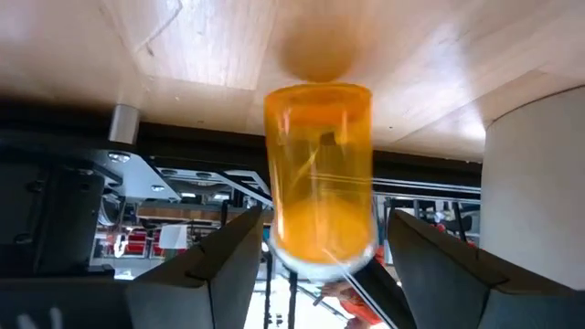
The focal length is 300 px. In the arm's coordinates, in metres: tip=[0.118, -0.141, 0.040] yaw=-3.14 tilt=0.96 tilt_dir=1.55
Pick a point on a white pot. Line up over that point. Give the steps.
White pot: pixel (539, 201)
Where the gripper would land: (322, 207)
Gap right in the image ≈ 0.096 m
Gap up in the image ≈ -0.017 m (as if seen from straight overhead; perspective puts the point's pixel above the landing spot)
Image right, in the arm's axes = (cos(yaw), sin(yaw)) = (cos(-3.14), sin(-3.14)) = (-1.000, -0.002)
Image up, in the arm's axes = (-sin(yaw), cos(yaw)) = (0.002, -1.000)
Move = gap right × image right + gap up × image up = 0.096 × (-1.000, -0.002) + (-0.017) × (0.002, -1.000) = (-0.096, 0.017) m
Goal = tip + move = (0.118, -0.141) + (-0.096, 0.017) = (0.022, -0.124) m
Distance to move = √((-0.096)² + 0.017²) = 0.097 m
Lined up already (within 0.02 m)? 0.097 ≥ 0.02, so no
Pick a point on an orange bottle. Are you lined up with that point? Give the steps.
Orange bottle: pixel (318, 174)
Where the gripper would land: (322, 207)
Gap right in the image ≈ -0.002 m
Gap up in the image ≈ 0.002 m
Image right, in the arm's axes = (cos(yaw), sin(yaw)) = (cos(-3.14), sin(-3.14)) = (-1.000, -0.002)
Image up, in the arm's axes = (-sin(yaw), cos(yaw)) = (0.002, -1.000)
Move = gap right × image right + gap up × image up = -0.002 × (-1.000, -0.002) + 0.002 × (0.002, -1.000) = (0.002, -0.002) m
Goal = tip + move = (0.118, -0.141) + (0.002, -0.002) = (0.120, -0.143) m
Distance to move = √(0.002² + (-0.002)²) = 0.003 m
Lined up (within 0.02 m)? 0.003 < 0.02, so yes
